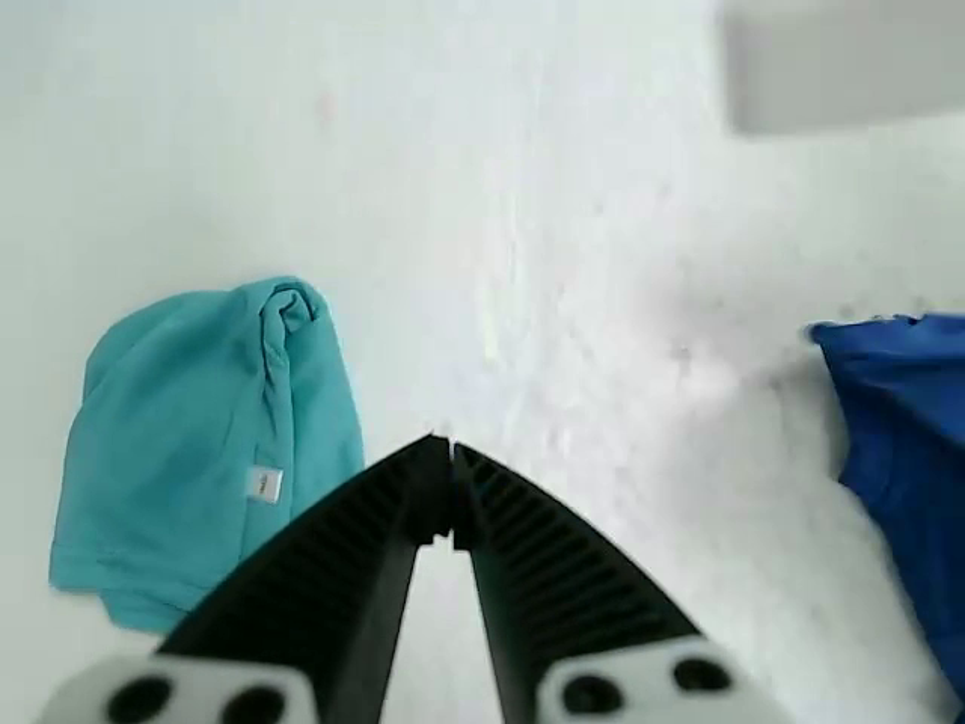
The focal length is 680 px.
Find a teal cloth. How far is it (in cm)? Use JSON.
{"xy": [208, 385], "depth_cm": 30.8}
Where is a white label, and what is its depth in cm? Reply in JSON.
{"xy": [266, 478], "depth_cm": 30.0}
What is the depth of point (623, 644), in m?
0.09
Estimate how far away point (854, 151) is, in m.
0.29
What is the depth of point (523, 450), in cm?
30.3
